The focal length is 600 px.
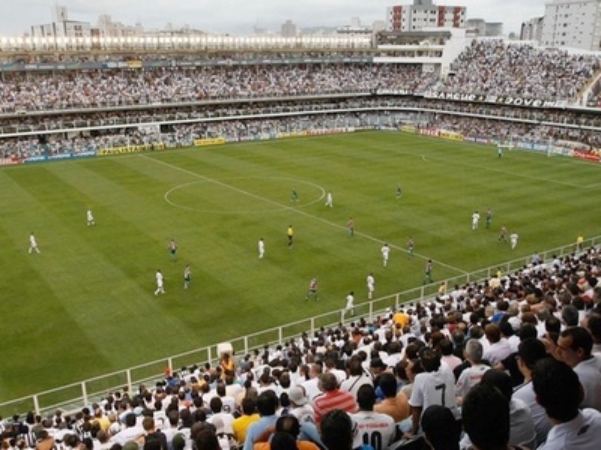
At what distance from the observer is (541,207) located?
39.8 meters

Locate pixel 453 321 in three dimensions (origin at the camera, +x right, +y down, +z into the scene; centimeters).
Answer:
(347, 222, 1413)

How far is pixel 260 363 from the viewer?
1691cm

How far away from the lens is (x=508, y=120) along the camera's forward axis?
67820 millimetres

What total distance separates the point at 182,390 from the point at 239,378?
4.58 feet

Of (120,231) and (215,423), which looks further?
(120,231)

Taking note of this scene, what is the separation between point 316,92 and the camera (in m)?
76.9

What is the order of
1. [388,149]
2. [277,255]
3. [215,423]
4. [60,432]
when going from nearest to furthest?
[215,423] < [60,432] < [277,255] < [388,149]

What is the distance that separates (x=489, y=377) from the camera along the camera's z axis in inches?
230

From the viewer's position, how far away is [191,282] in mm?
26618

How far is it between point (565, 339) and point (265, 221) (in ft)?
98.9

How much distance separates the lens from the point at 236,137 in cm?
6736

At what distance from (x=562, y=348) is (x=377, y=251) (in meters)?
25.0

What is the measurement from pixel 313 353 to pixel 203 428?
948 centimetres

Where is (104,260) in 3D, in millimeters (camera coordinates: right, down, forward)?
(-9810, 1769, 29201)

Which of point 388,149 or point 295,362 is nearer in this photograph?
point 295,362

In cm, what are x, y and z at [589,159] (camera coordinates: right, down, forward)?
(2556, -582, 5603)

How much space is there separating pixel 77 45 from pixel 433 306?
2677 inches

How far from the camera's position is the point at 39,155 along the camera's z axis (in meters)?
55.9

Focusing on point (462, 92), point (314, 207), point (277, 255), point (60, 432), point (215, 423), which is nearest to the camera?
point (215, 423)

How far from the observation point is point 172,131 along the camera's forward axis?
2668 inches

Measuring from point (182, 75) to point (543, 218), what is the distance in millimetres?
50098
